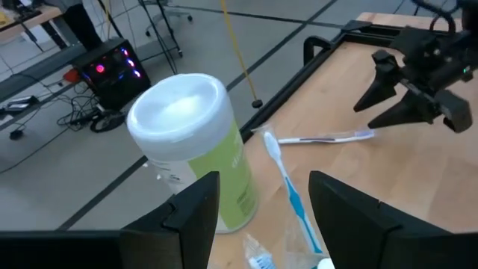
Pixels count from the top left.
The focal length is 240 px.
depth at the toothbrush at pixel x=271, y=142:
263 millimeters.
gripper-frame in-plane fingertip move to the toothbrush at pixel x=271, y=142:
22 millimeters to the right; 40 millimeters down.
